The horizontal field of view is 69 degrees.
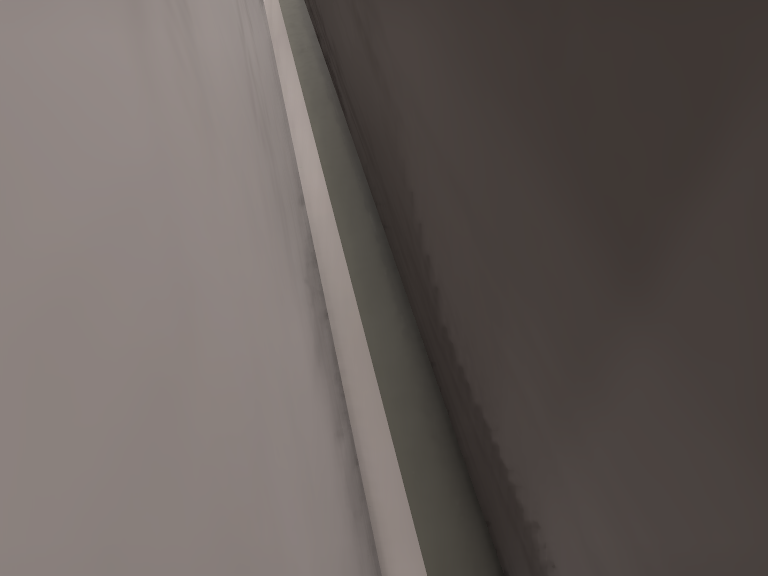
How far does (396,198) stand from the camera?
87.5 cm

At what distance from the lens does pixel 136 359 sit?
0.138 meters

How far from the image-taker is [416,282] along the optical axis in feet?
2.928

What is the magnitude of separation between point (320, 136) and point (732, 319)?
147.0 centimetres

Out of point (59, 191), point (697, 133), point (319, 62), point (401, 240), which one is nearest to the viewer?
point (59, 191)

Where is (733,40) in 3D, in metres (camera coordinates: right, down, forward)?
(0.084, -0.060, 0.135)

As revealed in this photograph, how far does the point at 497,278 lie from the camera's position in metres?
0.403

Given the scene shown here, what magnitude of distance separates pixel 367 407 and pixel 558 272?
703mm

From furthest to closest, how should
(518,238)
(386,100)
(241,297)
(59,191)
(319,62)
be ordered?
(319,62) → (386,100) → (518,238) → (241,297) → (59,191)

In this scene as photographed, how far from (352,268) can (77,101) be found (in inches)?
40.69

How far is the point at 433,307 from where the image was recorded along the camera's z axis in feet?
2.529

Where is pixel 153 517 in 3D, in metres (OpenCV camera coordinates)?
(-0.052, 0.051, 0.125)

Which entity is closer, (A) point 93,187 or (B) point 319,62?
(A) point 93,187

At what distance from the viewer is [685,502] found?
8.45 inches

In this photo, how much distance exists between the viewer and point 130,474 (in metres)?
0.120

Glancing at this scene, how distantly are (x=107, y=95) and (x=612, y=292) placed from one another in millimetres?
197

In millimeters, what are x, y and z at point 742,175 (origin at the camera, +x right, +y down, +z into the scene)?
(92, -29, 143)

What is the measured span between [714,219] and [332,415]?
52.6 centimetres

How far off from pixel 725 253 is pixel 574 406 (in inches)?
6.75

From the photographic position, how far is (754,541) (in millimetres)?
177

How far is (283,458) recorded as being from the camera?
29.0 centimetres

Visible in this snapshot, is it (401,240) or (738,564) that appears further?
(401,240)

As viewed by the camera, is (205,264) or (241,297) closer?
(205,264)
